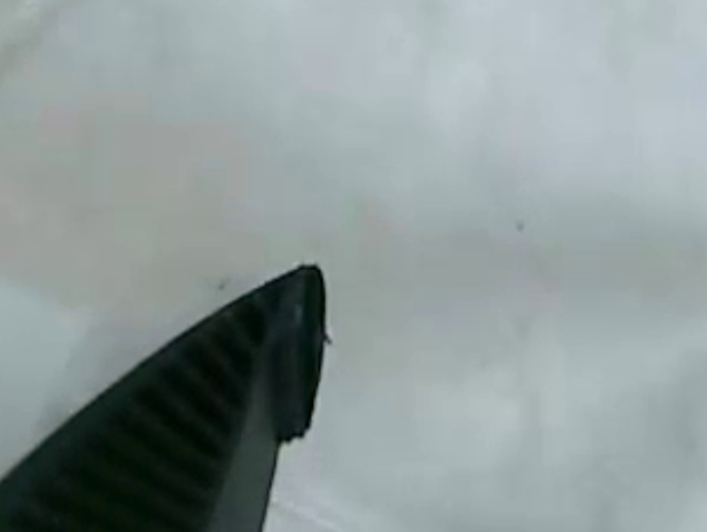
In this image, the depth of the surface at 324,221 is roughly 5.6 in.
The surface at 52,26 appears at a camera distance of 5.5 in.
Between the surface at 197,434 and the surface at 408,474, the one that comes first in depth is the surface at 197,434.
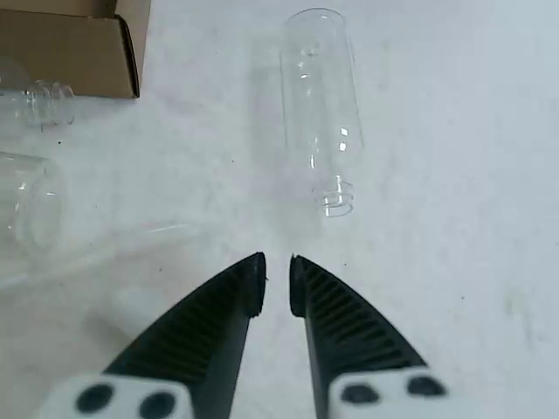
In this image, the depth of the surface at 67,180 is roughly 7.8 in.
The surface at 51,155 appears at a camera distance of 7.9 in.
Between the surface at 128,227 and the surface at 401,221, the one that comes first in depth is the surface at 128,227.
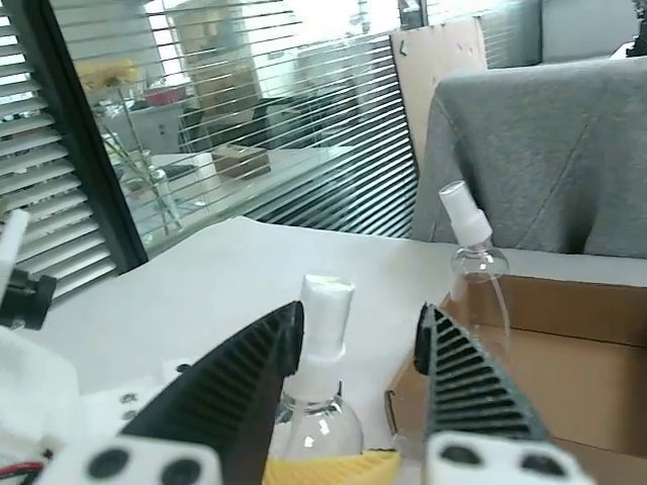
In this image, the depth of the surface at 146,86 is roughly 33.8 in.
The surface at 384,85 appears at a camera distance of 56.4 in.
Between the surface at 514,462 and the surface at 107,230, the one that comes first in depth is the surface at 514,462.
